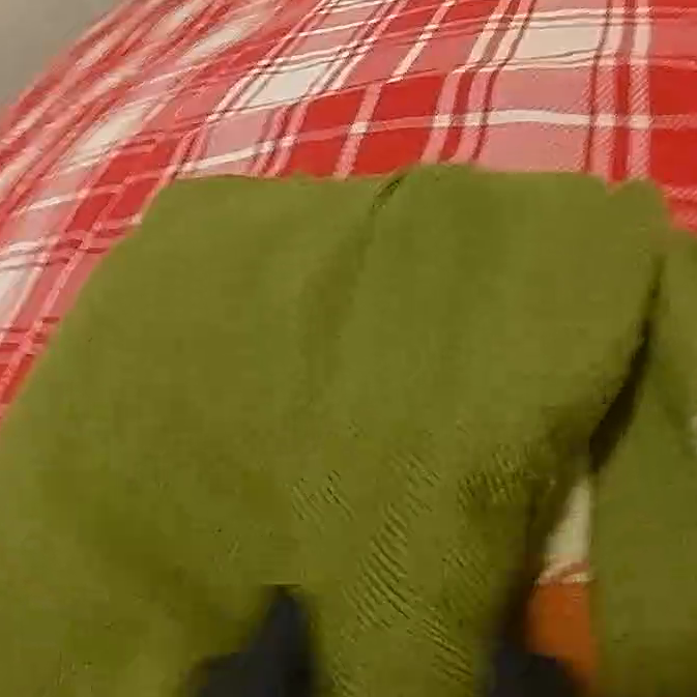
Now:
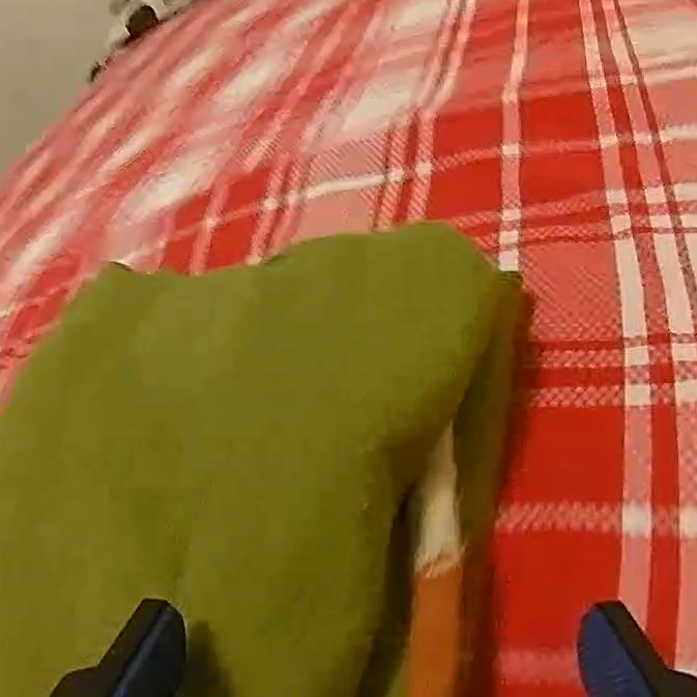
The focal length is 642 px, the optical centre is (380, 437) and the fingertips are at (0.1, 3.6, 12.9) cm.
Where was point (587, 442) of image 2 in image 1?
out of view
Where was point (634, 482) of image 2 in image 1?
out of view
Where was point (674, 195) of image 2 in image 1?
out of view
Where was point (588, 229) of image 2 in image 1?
out of view
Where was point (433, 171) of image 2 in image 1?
[653, 127]
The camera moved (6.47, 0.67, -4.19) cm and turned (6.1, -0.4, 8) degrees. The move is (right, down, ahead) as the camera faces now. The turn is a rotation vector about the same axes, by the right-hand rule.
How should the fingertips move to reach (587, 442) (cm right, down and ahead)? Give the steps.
Same point in image 1: out of view, so can't triangulate
Depth ≈ 16.0 cm
Right of the camera ≈ 5.4 cm
Down from the camera ≈ 0.1 cm
Offset = (right, down, depth) - fingertips = (5.4, 0.1, 16.0) - (0.1, 3.6, 12.9) = (5.3, -3.5, 3.1) cm
Between the fingers? no
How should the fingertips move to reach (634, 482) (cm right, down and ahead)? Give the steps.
Same point in image 1: out of view, so can't triangulate
Depth ≈ 14.7 cm
Right of the camera ≈ 6.2 cm
Down from the camera ≈ 1.1 cm
Offset = (right, down, depth) - fingertips = (6.2, 1.1, 14.7) - (0.1, 3.6, 12.9) = (6.1, -2.5, 1.8) cm
Between the fingers? no
